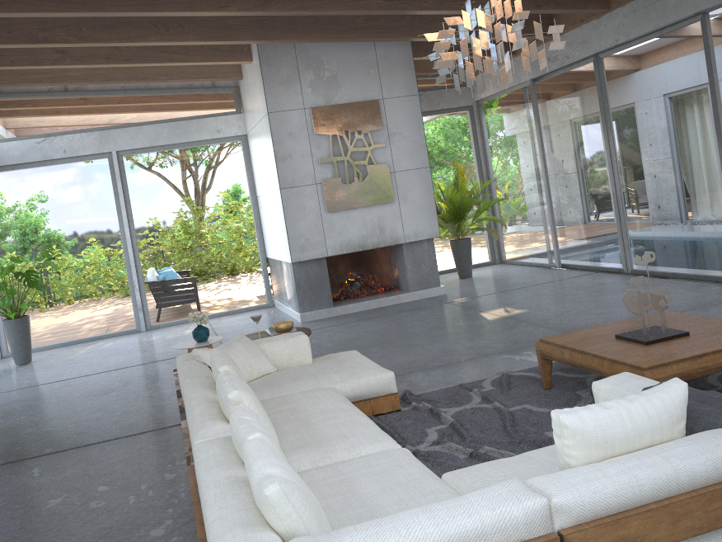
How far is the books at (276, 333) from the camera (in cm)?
618.7
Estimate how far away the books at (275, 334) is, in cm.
618.8
